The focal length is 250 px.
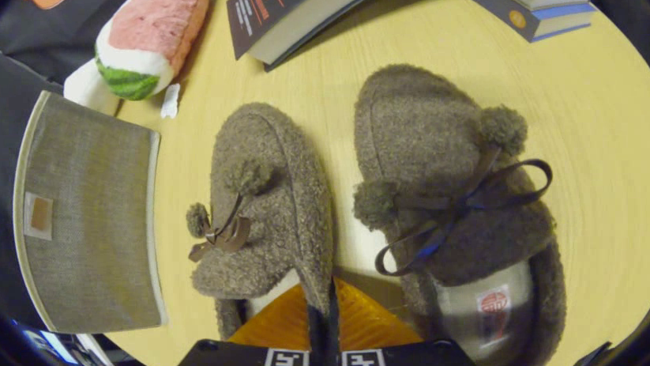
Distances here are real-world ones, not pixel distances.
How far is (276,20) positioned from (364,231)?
0.687 feet

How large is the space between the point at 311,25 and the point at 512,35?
0.197 meters

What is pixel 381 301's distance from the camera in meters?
0.158

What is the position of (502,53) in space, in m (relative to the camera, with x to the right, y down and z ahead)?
(0.158, -0.130, 0.155)

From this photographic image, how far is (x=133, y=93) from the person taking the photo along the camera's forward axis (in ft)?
0.719

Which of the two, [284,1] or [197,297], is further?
[197,297]

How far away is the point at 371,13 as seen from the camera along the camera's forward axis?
0.207 meters

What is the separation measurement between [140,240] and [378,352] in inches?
11.01

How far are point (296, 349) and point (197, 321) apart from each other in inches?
8.15

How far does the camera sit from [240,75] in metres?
0.243

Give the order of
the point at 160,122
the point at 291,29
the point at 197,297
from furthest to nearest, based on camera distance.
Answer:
1. the point at 160,122
2. the point at 197,297
3. the point at 291,29

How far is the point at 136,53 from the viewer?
19.3 cm

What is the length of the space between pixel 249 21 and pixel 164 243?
0.932 feet

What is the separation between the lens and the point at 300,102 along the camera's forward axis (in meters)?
0.211

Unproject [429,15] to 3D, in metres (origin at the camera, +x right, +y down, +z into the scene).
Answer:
(0.104, -0.192, 0.185)

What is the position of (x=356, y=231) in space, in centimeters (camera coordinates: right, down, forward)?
(2.2, 3.9, 17.5)

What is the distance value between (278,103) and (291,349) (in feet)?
0.693

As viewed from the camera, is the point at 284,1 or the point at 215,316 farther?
the point at 215,316

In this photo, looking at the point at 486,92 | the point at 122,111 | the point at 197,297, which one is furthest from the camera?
the point at 122,111

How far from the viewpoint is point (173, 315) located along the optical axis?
0.218 metres

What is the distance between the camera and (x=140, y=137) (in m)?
0.245

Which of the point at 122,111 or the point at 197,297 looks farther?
the point at 122,111

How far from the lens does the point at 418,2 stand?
19.1cm
